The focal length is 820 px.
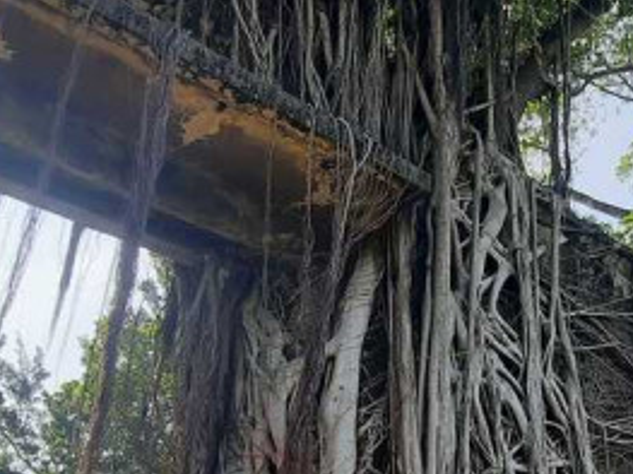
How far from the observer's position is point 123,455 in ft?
13.3

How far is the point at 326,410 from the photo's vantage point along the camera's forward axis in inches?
150

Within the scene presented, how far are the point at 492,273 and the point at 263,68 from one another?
1.69m

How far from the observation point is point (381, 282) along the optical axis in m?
4.19

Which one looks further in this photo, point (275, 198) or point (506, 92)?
point (506, 92)

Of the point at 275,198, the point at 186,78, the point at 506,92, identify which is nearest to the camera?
the point at 186,78

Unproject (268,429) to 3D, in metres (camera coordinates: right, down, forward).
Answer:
(-0.20, 0.92, 3.89)

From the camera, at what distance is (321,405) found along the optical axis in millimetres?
3845

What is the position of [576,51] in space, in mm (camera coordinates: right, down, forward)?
(2336, -1641, 7109)

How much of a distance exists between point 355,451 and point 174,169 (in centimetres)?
156

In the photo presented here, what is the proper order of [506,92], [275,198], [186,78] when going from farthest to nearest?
[506,92], [275,198], [186,78]

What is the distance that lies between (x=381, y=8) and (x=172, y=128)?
1320 mm

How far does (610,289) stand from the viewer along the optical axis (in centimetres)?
566

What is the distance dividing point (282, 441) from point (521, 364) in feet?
4.51

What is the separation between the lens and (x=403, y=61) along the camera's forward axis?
4.40m

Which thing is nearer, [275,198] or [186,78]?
[186,78]

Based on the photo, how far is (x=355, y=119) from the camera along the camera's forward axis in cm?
397

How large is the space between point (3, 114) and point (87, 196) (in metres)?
0.48

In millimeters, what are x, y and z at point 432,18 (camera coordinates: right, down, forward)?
(655, -1177, 4483)

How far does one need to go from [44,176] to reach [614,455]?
13.2 ft

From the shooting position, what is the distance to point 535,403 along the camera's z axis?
164 inches

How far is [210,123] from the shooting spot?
143 inches
